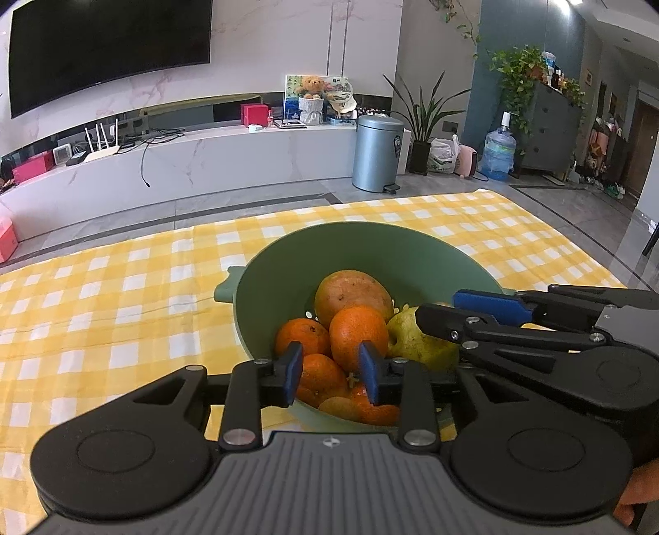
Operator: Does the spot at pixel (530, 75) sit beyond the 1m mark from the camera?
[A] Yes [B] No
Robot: A
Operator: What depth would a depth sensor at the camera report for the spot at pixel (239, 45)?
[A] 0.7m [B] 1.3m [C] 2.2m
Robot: B
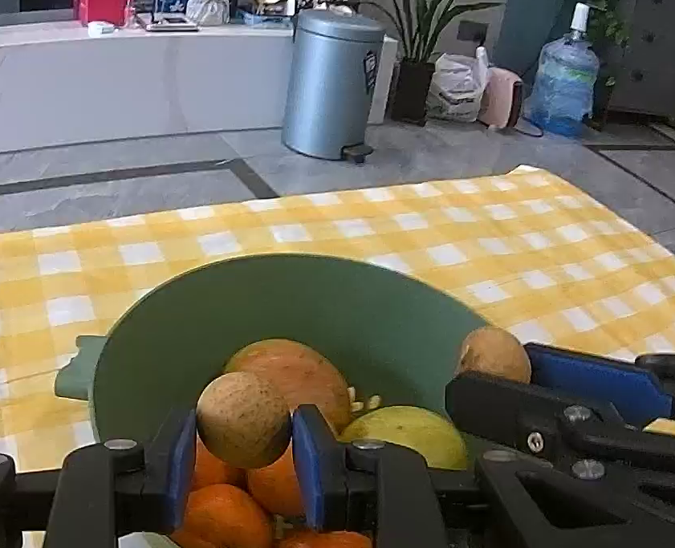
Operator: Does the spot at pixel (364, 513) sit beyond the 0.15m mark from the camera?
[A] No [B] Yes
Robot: A
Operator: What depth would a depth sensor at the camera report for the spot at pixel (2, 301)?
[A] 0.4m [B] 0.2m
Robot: A
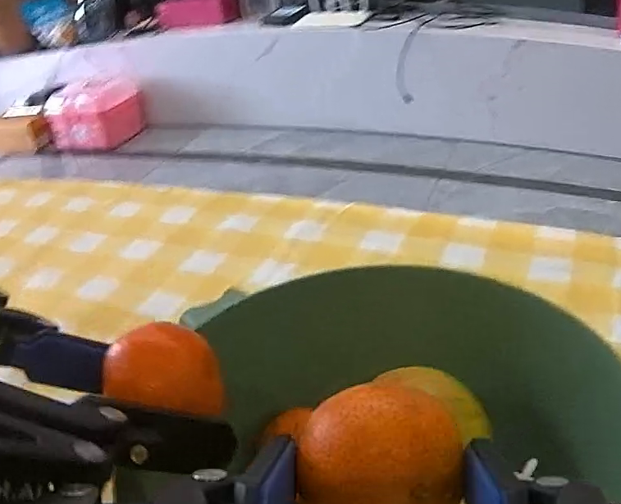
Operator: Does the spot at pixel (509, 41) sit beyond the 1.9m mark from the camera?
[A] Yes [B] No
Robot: B
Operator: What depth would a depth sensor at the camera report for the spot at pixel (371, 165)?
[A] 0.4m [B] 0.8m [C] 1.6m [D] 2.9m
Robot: C
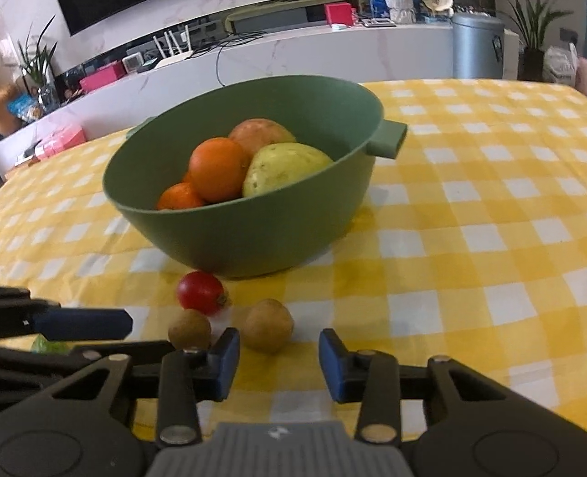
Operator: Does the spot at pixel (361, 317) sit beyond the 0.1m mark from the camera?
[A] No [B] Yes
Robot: B
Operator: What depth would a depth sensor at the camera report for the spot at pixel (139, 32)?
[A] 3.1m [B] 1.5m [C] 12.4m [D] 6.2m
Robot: B
